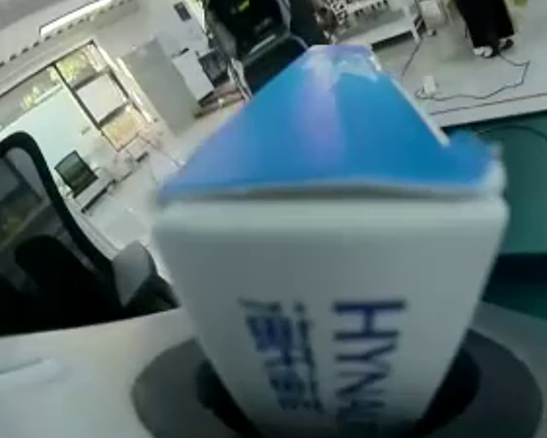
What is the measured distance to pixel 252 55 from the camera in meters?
1.048

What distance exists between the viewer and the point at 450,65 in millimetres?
1682

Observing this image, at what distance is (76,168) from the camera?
167.64 inches

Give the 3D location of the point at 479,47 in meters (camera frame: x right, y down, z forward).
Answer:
(1.424, -1.144, 1.454)

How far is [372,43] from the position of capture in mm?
2942

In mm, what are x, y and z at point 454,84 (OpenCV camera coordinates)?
(1155, -826, 1492)

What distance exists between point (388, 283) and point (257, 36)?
1.225 m

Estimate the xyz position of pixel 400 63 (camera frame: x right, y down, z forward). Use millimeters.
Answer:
(1134, -1399, 2223)

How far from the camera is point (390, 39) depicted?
2891mm

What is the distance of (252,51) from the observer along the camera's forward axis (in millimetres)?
1047

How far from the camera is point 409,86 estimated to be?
1.826 m

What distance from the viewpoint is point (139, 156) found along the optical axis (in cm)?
497.7

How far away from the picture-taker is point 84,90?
4.722 m
